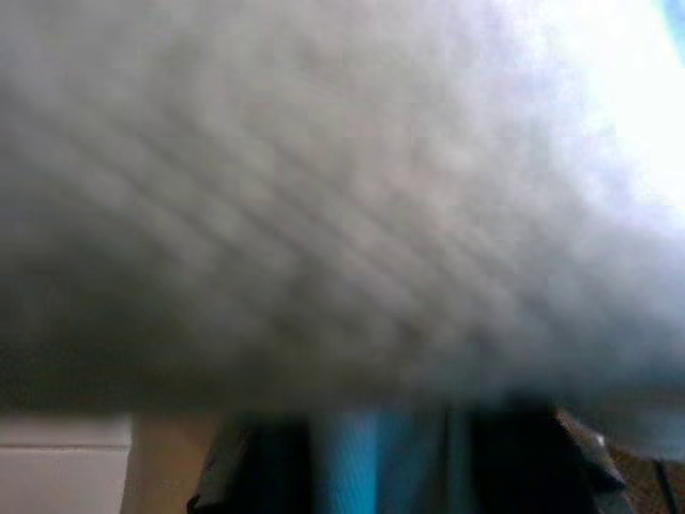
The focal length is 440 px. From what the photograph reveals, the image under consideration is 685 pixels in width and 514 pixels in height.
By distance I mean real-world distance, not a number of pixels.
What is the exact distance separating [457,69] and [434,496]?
73 mm

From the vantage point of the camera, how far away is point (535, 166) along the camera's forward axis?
0.082 meters

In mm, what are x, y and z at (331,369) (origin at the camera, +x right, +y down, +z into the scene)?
(-3, 21, 83)

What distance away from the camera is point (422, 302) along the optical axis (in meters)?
0.083

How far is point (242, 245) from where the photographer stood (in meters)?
0.081

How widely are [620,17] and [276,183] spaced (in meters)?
0.060

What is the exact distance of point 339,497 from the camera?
0.242ft

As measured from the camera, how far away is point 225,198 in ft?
0.269

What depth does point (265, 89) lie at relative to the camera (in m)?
0.080

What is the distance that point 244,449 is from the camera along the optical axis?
3.03 inches

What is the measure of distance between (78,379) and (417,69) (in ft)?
0.238

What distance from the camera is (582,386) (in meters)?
0.078

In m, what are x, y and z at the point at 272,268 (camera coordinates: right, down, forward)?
(-0.014, 0.001, 0.081)

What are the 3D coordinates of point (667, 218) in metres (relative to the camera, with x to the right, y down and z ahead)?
(0.058, -0.008, 0.078)

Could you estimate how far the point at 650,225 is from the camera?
0.258ft

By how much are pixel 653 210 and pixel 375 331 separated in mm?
56

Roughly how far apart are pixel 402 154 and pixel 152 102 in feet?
0.153

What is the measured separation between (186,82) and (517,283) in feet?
0.233
